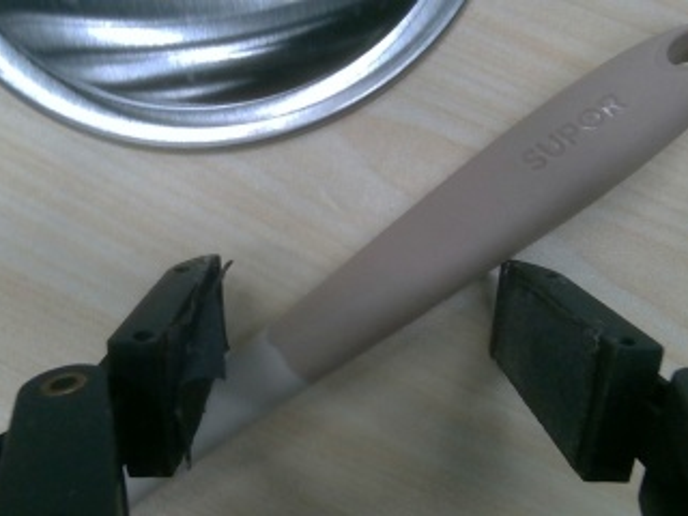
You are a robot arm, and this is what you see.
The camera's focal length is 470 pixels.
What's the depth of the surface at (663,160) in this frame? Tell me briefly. About 118 mm.
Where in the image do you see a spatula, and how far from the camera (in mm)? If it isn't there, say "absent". (506,198), 102 mm
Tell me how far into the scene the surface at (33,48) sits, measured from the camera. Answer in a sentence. That's 112 mm.
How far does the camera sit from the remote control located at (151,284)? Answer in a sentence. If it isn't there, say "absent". absent
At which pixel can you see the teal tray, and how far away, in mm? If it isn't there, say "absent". absent
